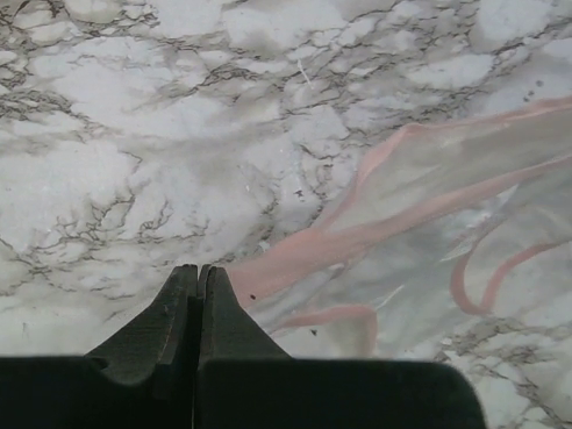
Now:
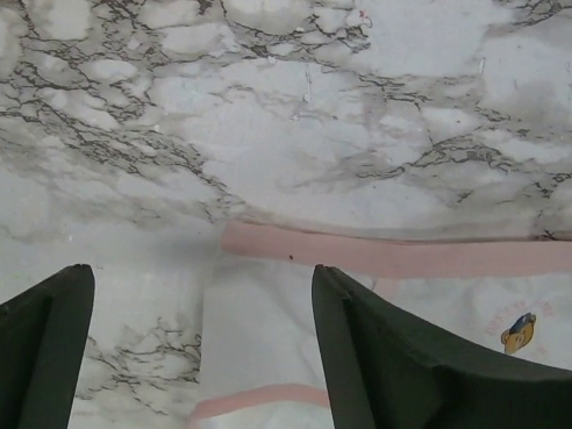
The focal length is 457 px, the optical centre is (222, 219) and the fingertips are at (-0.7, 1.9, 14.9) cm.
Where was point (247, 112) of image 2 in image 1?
[93, 70]
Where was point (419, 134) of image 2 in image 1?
[200, 67]
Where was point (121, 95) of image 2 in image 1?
[8, 72]
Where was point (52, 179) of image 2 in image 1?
out of view
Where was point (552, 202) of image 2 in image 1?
[285, 93]
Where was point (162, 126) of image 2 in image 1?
[39, 86]
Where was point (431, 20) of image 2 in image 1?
[190, 5]
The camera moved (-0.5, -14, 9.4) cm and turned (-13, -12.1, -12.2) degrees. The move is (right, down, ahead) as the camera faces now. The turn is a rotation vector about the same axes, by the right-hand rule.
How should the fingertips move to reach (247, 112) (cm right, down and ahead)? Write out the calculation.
Same point in image 1: (93, 70)
Lens distortion: small
Corrected for the turn = (93, 70) rotated by (13, 12.1, 12.2) degrees = (232, -65)
Parallax in y = -65 - 112 = -177 px
Pixels from centre = -65 - 219 = -284 px
Depth = (focal length · move down - pixels from centre · move ahead) / parallax = (457 · (-14) - (-284) · 9.4) / (-177) = (-6398 - (-2669.6)) / (-177) = -3728.4 / (-177) = 21.1 cm
Right of the camera = (x - centre x) · depth / focal length = (247 - 222) · 21.1 / 457 = 1.2 cm
Down from the camera = (y - centre y) · depth / focal length = (112 - 219) · 21.1 / 457 = -4.9 cm
From the fingertips = (right, down, depth) - fingertips = (1.2, -4.9, 21.1) - (-0.7, 1.9, 14.9) = (1.9, -6.8, 6.2) cm
Between the fingers? no
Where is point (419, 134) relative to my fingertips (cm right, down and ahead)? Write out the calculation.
Same point in image 1: (200, 67)
Lens distortion: small
Corrected for the turn = (200, 67) rotated by (13, 12.1, 12.2) degrees = (349, -55)
Parallax in y = -55 - 134 = -189 px
Pixels from centre = -55 - 219 = -274 px
Depth = (focal length · move down - pixels from centre · move ahead) / parallax = (457 · (-14) - (-274) · 9.4) / (-189) = (-6398 - (-2575.6)) / (-189) = -3822.4 / (-189) = 20.2 cm
Right of the camera = (x - centre x) · depth / focal length = (419 - 222) · 20.2 / 457 = 8.7 cm
Down from the camera = (y - centre y) · depth / focal length = (134 - 219) · 20.2 / 457 = -3.8 cm
From the fingertips = (right, down, depth) - fingertips = (8.7, -3.8, 20.2) - (-0.7, 1.9, 14.9) = (9.4, -5.7, 5.3) cm
Between the fingers? no
